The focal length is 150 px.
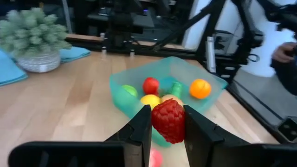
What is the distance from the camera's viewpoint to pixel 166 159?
0.838 ft

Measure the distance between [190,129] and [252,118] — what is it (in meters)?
0.41

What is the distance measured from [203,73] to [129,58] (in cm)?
27.7

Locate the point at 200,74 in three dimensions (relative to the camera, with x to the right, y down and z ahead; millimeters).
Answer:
(147, -31, 440)

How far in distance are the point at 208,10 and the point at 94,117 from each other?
1.789 feet

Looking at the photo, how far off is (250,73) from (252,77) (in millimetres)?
89

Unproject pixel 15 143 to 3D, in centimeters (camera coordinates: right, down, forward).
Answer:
(-21.0, 9.1, 23.2)

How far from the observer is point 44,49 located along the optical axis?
345 mm

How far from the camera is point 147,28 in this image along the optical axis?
0.85 m

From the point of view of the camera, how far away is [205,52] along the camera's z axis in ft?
2.14

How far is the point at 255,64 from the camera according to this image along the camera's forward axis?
2686 millimetres

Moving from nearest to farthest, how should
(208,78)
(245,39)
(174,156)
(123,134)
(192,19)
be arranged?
(123,134)
(174,156)
(208,78)
(192,19)
(245,39)

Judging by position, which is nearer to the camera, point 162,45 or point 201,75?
point 201,75

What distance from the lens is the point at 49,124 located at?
0.889ft

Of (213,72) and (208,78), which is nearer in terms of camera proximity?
(208,78)

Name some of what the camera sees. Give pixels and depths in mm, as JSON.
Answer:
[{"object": "small red berry-like toy", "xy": [169, 121], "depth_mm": 91}]

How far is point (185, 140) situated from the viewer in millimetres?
82

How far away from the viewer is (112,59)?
543 millimetres
